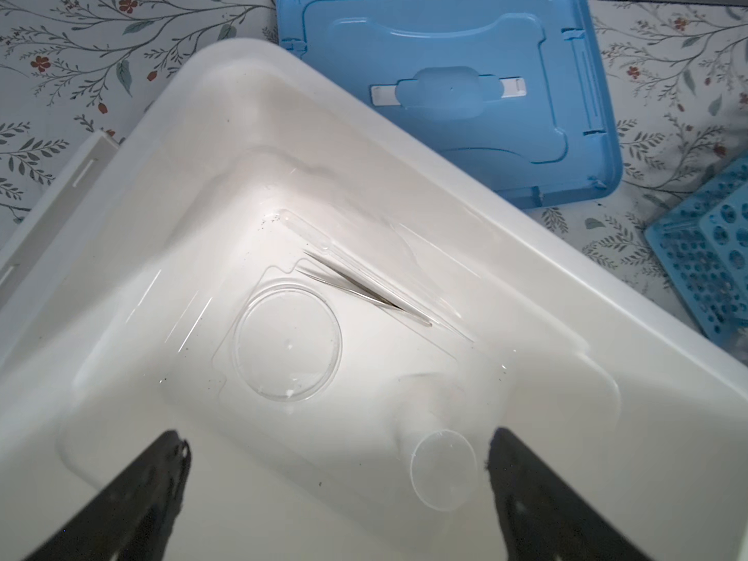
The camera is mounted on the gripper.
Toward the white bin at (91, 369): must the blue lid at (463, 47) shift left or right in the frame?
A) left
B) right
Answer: A)
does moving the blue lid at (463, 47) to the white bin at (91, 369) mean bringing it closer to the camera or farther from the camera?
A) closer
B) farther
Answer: A)
